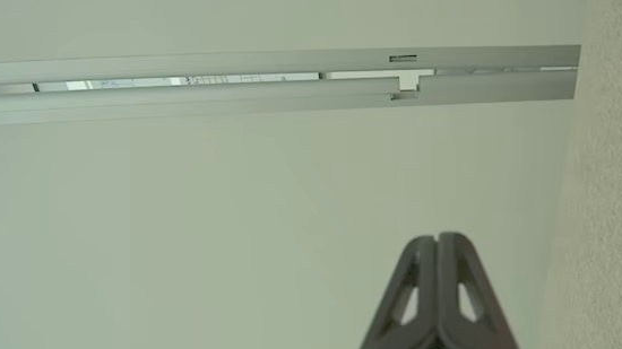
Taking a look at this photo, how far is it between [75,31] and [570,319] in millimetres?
618

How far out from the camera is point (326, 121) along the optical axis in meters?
0.716

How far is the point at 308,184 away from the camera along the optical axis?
75.8cm

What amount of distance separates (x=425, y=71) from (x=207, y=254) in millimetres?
400

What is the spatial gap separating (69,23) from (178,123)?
15.8 centimetres

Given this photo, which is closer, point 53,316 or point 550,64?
point 550,64

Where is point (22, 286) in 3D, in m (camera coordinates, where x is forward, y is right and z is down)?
(0.899, -0.418, 0.167)

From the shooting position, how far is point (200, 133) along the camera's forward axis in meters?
0.743

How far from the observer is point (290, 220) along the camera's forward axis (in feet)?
2.574

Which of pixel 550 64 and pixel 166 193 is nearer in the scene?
pixel 550 64

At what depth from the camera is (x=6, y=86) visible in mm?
736

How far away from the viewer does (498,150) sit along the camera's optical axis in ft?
2.322

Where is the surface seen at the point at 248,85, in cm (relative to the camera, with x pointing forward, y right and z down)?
(69.4, -7.0, -10.4)

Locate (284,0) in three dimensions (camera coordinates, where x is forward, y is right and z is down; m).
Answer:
(0.658, -0.027, -0.195)

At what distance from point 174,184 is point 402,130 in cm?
31.0

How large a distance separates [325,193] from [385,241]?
110 mm

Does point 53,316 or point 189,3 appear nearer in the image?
point 189,3

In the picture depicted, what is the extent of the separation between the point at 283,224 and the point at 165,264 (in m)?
0.188

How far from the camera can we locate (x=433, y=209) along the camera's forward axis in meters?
0.758

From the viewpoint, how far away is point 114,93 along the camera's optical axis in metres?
0.715

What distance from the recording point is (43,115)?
739 mm
